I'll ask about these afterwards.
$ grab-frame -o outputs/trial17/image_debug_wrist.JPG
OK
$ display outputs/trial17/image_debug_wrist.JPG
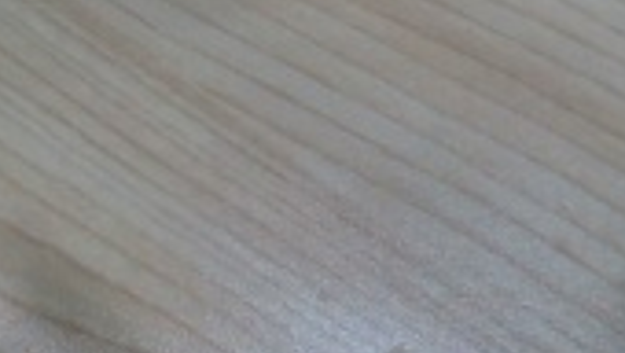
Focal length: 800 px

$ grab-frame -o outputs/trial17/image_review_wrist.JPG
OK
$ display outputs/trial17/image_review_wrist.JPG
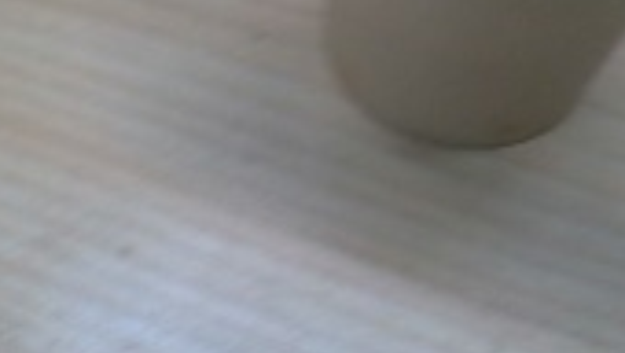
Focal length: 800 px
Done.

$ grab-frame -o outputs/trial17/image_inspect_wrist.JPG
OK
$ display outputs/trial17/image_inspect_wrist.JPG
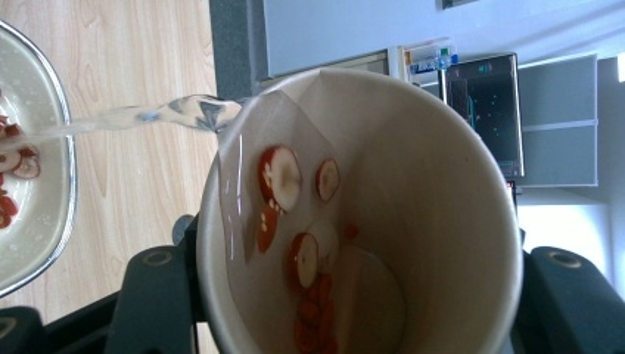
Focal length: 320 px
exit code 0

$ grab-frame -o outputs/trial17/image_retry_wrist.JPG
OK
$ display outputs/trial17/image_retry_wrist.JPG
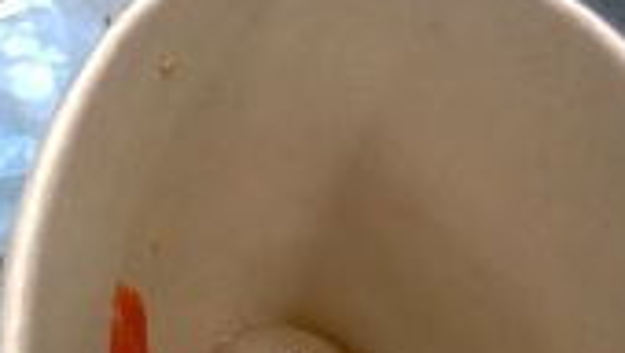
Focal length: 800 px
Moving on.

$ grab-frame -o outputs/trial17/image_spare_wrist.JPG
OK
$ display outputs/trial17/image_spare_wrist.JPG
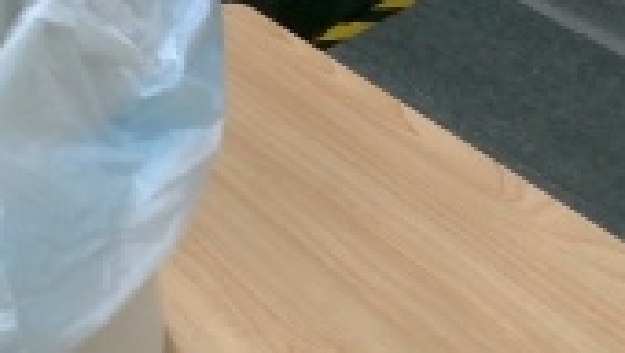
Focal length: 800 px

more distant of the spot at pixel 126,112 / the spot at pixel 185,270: spot at pixel 185,270
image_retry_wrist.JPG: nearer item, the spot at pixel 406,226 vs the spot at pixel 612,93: spot at pixel 612,93
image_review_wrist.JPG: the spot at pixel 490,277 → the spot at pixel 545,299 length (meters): 0.01
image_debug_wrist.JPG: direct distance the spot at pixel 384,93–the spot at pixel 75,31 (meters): 0.05
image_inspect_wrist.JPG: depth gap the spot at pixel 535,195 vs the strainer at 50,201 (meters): 1.86
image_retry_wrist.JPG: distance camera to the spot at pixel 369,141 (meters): 0.13
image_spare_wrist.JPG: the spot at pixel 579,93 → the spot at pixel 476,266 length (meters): 1.14
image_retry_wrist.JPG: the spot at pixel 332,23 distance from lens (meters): 0.11
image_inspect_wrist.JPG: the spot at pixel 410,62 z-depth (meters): 1.44
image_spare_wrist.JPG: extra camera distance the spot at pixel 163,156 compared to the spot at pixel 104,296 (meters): 0.04
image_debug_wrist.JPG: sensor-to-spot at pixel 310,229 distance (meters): 0.11
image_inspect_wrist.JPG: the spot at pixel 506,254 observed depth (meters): 0.07
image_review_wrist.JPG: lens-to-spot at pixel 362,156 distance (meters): 0.15
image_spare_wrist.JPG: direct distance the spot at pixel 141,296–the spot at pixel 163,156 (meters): 0.12
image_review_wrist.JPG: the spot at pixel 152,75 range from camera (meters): 0.16
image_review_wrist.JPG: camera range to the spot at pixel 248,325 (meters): 0.13
